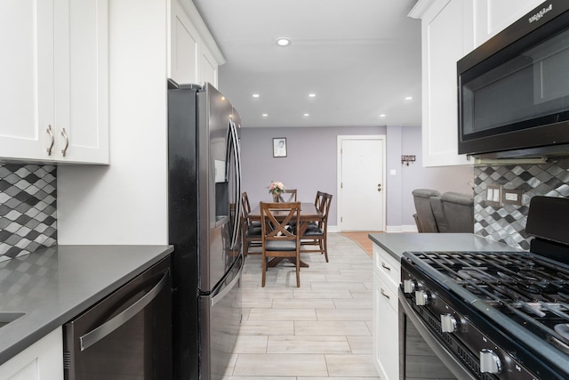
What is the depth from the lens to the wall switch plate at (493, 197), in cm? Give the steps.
Opposite edges: (493, 184), (493, 207)
True size across the view ≈ 12.3 cm
Size in pixels = 207 - 184 = 23 px
Focal length ≈ 290 px
Distance = focal length × true size / size in pixels = 290 × 12.3 / 23 = 155.1 cm
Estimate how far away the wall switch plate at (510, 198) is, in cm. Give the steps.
Opposite edges: (501, 197), (522, 197)
True size across the view ≈ 10.4 cm
Size in pixels = 522 - 501 = 21 px
Distance = focal length × true size / size in pixels = 290 × 10.4 / 21 = 143.6 cm
